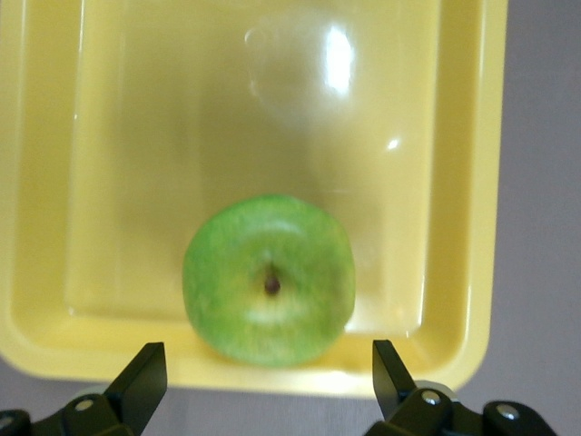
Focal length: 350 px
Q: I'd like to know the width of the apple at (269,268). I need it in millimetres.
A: Around 71 millimetres.
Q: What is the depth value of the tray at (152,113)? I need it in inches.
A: Around 8.2 inches.
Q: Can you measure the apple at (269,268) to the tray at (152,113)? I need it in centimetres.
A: Around 13.1 centimetres.
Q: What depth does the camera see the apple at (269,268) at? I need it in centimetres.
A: Around 13.8 centimetres.
